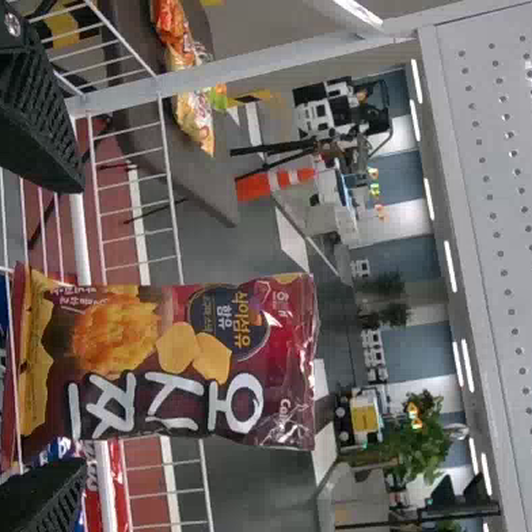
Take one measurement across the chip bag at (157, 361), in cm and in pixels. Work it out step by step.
Physical size ≈ 23.6 cm
Edges: (18, 361), (312, 361)
Size in the image = 312 − 18 = 294 px
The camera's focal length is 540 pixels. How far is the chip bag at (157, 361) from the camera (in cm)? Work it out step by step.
Distance from the camera = focal length × physical size / size in the image = 540 × 23.6 / 294 = 43.3 cm
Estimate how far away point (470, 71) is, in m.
0.450
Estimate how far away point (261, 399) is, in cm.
44.2
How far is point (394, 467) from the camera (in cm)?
741.3
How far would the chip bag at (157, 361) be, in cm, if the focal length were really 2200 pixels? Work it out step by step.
Distance from the camera = focal length × physical size / size in the image = 2200 × 23.6 / 294 = 176.6 cm
